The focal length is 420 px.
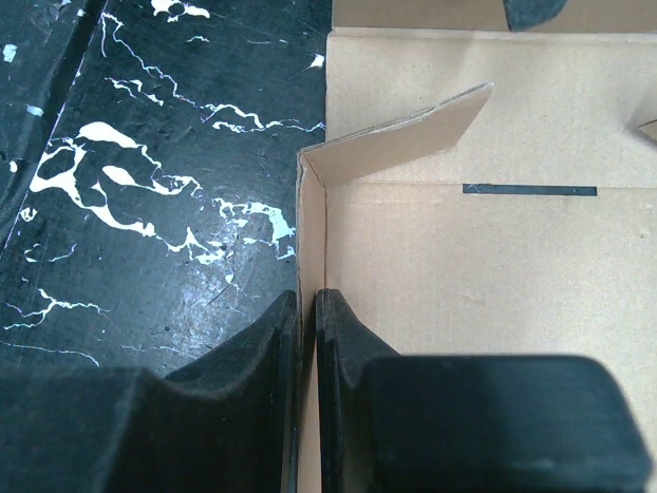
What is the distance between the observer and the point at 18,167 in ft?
0.596

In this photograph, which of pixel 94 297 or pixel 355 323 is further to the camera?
pixel 94 297

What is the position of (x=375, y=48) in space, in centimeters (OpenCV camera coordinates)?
(2.1, -8.7, 18.1)

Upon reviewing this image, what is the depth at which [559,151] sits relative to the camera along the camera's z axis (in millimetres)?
178

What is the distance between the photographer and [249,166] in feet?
0.591

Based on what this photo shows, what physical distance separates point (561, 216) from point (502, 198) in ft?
0.088

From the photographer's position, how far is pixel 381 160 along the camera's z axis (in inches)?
6.49

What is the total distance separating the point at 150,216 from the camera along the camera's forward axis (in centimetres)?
17.9

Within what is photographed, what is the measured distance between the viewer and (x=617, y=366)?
17.5 cm

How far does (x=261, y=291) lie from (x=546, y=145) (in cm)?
13.8

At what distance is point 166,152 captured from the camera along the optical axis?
18.0 cm

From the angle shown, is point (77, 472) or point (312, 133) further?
point (312, 133)

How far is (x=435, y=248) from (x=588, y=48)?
110 mm

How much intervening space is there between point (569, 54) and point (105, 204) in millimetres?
212

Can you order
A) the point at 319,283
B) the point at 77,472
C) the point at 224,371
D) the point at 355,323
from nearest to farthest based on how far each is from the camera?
the point at 77,472 < the point at 224,371 < the point at 355,323 < the point at 319,283

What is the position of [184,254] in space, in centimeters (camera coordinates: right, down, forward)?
(-6.2, 0.4, 17.8)

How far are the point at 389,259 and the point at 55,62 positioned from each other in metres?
0.171

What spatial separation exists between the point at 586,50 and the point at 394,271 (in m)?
0.128

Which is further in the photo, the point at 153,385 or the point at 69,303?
the point at 69,303

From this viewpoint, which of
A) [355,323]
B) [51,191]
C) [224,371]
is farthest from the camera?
[51,191]

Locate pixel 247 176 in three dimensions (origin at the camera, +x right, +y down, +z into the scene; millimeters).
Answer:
(-35, -30, 180)

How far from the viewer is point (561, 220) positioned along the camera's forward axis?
0.178m

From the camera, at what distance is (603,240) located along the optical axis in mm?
177
